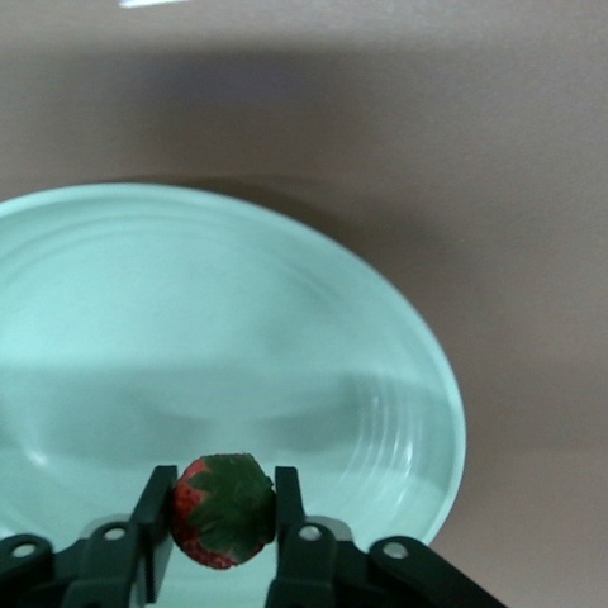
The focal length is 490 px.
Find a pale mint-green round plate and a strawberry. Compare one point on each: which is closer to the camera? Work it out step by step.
Pale mint-green round plate: at (86, 336), depth: about 16.4 cm
Strawberry: at (223, 512), depth: about 13.3 cm
Comparison: 13.3 < 16.4
Answer: strawberry
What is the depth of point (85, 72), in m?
0.132
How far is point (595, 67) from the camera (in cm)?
12.7
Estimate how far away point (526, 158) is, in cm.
13.8
